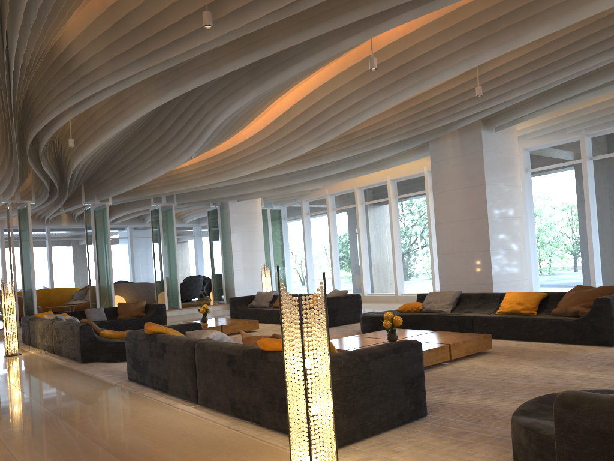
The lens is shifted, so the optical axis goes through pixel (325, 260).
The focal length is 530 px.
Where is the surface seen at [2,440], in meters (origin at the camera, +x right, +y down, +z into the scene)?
(-2.53, 1.40, 4.16)

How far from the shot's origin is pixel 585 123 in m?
10.7

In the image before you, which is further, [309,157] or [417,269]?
[417,269]

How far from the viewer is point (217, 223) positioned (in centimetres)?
1756

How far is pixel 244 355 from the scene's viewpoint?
4.08 m

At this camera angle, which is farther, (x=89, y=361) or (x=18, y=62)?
(x=89, y=361)

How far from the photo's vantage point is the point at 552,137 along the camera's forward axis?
37.4 ft

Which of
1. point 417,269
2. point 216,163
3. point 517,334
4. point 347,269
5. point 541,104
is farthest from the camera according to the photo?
point 347,269

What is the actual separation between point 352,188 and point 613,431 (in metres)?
14.7

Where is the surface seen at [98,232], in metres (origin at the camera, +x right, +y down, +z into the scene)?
(-6.72, -0.86, 15.73)

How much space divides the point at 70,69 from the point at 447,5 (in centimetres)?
452

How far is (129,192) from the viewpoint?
15134 millimetres

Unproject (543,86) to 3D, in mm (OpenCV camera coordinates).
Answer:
(3188, -2556, 7772)

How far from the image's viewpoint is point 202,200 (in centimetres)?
1751

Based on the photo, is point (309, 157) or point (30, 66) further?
point (309, 157)

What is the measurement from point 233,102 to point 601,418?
6809 mm

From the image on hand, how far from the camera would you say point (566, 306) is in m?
6.89

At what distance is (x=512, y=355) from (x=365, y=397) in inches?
124

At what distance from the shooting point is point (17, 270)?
20162 millimetres

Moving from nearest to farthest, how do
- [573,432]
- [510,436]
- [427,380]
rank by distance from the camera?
[573,432] → [510,436] → [427,380]

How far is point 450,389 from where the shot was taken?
468 cm

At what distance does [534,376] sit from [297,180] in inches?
415

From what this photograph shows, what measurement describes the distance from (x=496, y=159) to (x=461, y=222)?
135cm
